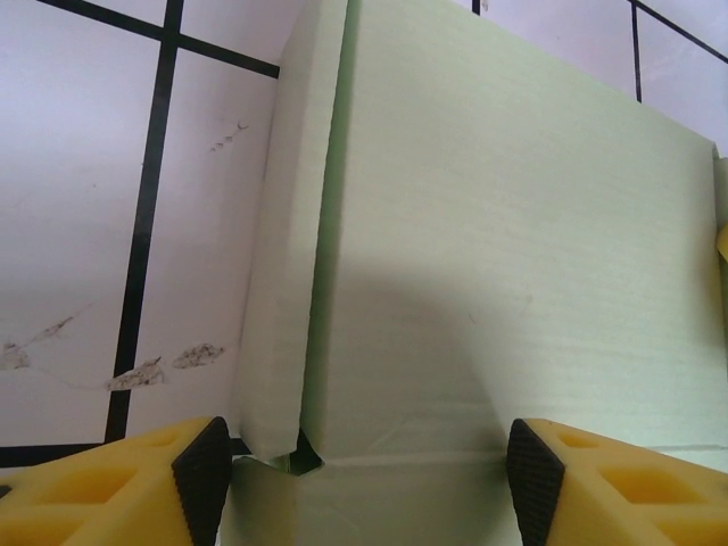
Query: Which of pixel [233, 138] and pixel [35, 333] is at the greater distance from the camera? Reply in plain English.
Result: In this photo, of pixel [233, 138] and pixel [35, 333], the more distant one is pixel [233, 138].
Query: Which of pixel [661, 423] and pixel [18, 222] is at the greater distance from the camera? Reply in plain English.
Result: In this photo, of pixel [661, 423] and pixel [18, 222], the more distant one is pixel [661, 423].
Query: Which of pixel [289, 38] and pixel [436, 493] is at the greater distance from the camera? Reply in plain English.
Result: In this photo, of pixel [289, 38] and pixel [436, 493], the more distant one is pixel [289, 38].
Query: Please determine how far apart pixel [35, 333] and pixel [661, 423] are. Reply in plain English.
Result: distance from pixel [35, 333] to pixel [661, 423] is roughly 16.1 cm
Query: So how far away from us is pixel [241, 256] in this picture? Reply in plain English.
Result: The picture puts pixel [241, 256] at a depth of 11.5 cm.
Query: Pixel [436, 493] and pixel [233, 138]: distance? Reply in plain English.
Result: Taking depth into account, pixel [436, 493] and pixel [233, 138] are 9.7 cm apart.
